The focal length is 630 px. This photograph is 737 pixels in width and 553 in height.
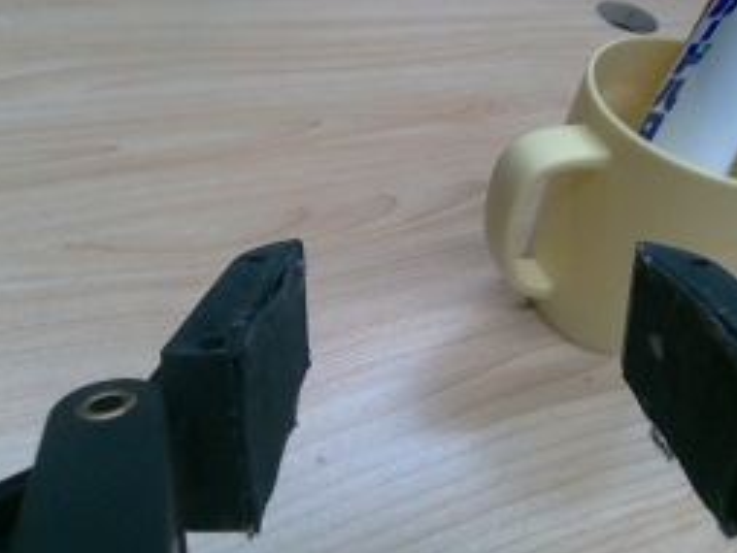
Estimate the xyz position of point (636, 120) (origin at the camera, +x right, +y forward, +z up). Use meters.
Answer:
(0.110, 0.250, 0.064)

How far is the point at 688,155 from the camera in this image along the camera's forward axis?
206mm

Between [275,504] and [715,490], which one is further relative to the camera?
[275,504]

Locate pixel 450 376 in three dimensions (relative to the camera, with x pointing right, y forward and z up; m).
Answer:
(0.031, 0.242, -0.038)

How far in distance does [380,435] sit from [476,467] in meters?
0.035

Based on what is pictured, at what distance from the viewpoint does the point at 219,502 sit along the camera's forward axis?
0.078 meters

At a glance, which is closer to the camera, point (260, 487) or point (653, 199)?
point (260, 487)

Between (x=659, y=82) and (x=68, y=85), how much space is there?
10.92 inches

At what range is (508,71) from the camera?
389mm

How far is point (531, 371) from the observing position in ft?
0.814

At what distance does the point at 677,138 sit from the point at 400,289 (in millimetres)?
120

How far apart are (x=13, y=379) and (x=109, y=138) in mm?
128

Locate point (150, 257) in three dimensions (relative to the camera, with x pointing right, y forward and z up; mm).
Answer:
(-87, 260, 8)

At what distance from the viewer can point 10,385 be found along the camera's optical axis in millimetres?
218

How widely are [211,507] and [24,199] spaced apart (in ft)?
0.774

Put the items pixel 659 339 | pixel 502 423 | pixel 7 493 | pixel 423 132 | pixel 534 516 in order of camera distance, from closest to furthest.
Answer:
1. pixel 7 493
2. pixel 659 339
3. pixel 534 516
4. pixel 502 423
5. pixel 423 132

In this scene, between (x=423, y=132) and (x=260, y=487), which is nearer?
(x=260, y=487)

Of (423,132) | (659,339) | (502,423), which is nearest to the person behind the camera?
(659,339)

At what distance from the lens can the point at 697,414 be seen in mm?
79

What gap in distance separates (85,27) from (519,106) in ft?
0.817

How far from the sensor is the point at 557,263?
0.777 ft

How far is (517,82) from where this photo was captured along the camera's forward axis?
382 mm

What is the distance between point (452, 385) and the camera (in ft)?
0.785
